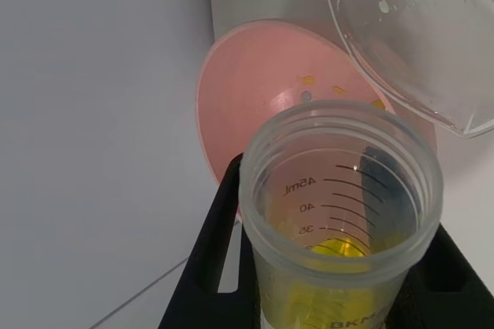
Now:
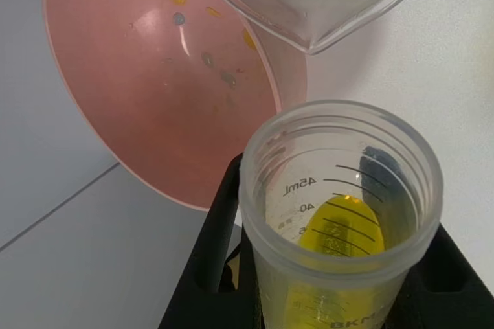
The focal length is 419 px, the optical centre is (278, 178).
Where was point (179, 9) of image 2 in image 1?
[307, 88]
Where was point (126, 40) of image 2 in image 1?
[259, 116]
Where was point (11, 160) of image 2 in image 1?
[148, 219]
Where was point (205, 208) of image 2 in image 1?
hidden
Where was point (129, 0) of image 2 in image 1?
[265, 82]
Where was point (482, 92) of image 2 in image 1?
out of view
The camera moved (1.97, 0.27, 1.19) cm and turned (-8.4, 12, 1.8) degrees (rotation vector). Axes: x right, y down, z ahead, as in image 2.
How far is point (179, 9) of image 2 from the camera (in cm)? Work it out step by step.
In image 1: (307, 88)
Lens distortion: small
Without the rotation = (307, 88) rotated by (8.4, -12, -1.8) degrees = (214, 20)
Disparity in x = 214 − 179 = 35 px
Pixels from centre = 214 − 278 = -64 px
Depth = (focal length × move right − pixels from centre × move ahead) ÷ disparity = (419 × 1.97 − (-64) × 1.19) ÷ 35 = (825.43 − (-76.16)) ÷ 35 = 901.59 ÷ 35 = 25.8 cm
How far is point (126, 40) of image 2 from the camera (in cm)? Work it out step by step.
In image 1: (259, 116)
Lens distortion: small
Without the rotation = (259, 116) rotated by (8.4, -12, -1.8) degrees = (163, 50)
Disparity in x = 163 − 126 = 37 px
Pixels from centre = 163 − 278 = -115 px
Depth = (focal length × move right − pixels from centre × move ahead) ÷ disparity = (419 × 1.97 − (-115) × 1.19) ÷ 37 = (825.43 − (-136.85)) ÷ 37 = 962.28 ÷ 37 = 26.0 cm
